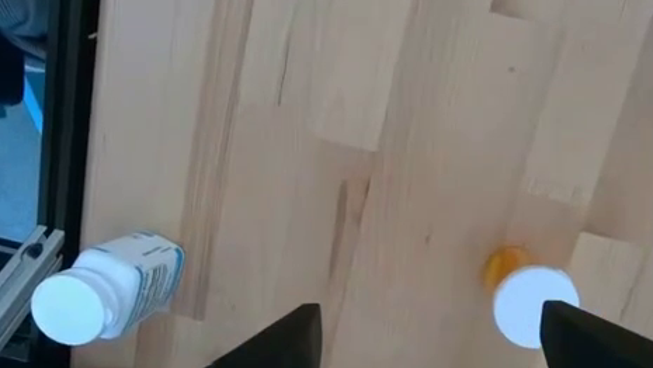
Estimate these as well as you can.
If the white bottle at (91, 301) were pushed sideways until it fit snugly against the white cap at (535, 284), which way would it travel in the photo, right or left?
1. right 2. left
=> 1. right
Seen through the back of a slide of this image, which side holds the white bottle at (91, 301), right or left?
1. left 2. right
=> 2. right
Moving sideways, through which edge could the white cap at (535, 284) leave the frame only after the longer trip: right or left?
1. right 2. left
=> 2. left
